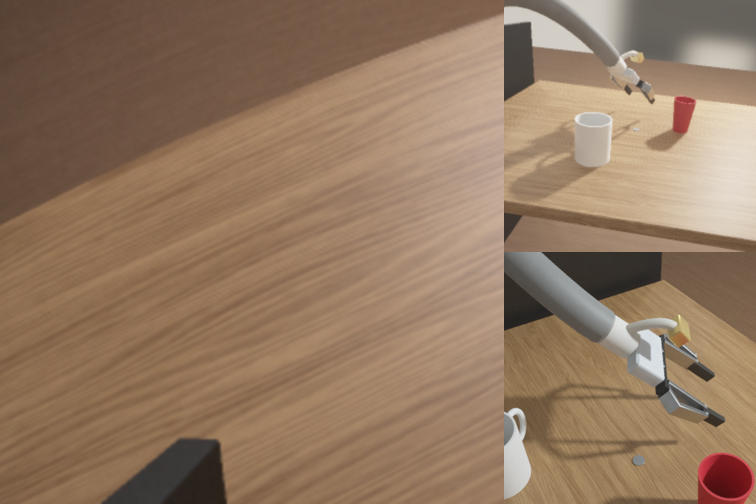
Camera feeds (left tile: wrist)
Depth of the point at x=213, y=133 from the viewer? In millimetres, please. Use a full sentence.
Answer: Relative to the camera, the point at x=213, y=133 sits at a depth of 345 mm.
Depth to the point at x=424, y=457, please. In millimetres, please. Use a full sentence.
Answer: By my estimate, the point at x=424, y=457 is 209 mm from the camera.
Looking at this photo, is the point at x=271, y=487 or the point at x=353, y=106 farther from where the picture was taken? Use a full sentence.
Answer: Comparing how far the point at x=271, y=487 and the point at x=353, y=106 are from the camera, the farther is the point at x=353, y=106.
